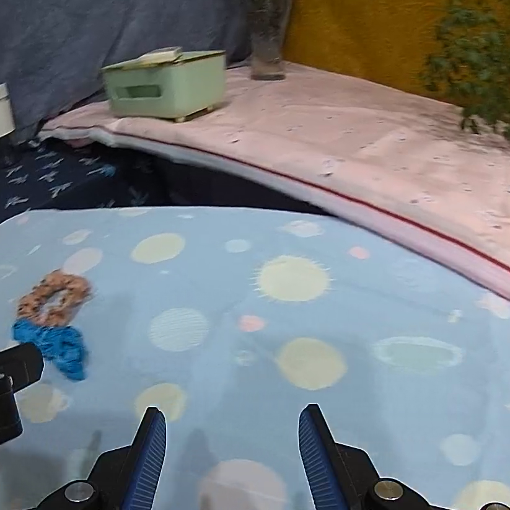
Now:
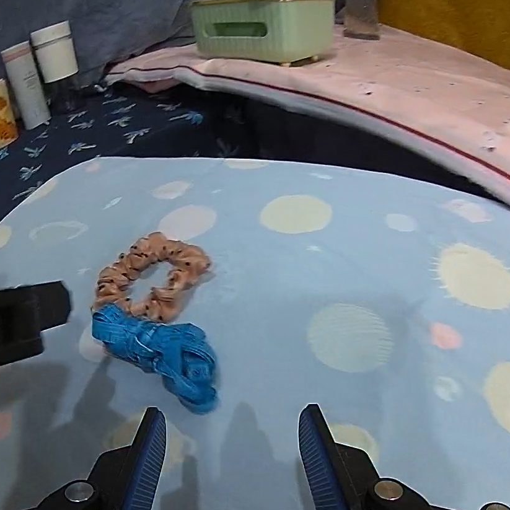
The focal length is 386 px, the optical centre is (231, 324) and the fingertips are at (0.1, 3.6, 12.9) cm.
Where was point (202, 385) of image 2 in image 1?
[73, 362]
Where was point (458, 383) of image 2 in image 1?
[255, 353]
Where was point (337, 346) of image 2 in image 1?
[168, 335]
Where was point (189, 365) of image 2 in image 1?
[66, 351]
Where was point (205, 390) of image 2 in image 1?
[75, 365]
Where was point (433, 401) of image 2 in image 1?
[231, 366]
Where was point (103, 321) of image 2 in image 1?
[19, 328]
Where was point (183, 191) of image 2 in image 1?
[84, 237]
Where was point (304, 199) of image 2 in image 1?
[167, 236]
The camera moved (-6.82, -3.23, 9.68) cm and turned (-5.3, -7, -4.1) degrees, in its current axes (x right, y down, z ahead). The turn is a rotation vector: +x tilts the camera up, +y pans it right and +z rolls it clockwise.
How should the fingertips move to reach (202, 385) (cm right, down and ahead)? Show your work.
Match in image 1: (73, 362)
Lens distortion: too large to triangulate
Depth by eye: about 17.5 cm
Right of the camera = (x - centre x) * depth / focal length = (202 - 231) * 17.5 / 386 = -1.3 cm
Down from the camera = (y - centre y) * depth / focal length = (385 - 324) * 17.5 / 386 = 2.8 cm
Offset = (right, down, depth) - fingertips = (-1.3, 2.8, 17.5) - (0.1, 3.6, 12.9) = (-1.4, -0.8, 4.6) cm
If I closed now, would that point be between the fingertips? no
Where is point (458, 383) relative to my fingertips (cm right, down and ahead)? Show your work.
Match in image 1: (255, 353)
Lens distortion: too large to triangulate
Depth by eye: about 17.2 cm
Right of the camera: about 11.7 cm
Down from the camera: about 3.1 cm
Offset = (right, down, depth) - fingertips = (11.7, 3.1, 17.2) - (0.1, 3.6, 12.9) = (11.6, -0.5, 4.3) cm
If I closed now, would that point be between the fingertips? no
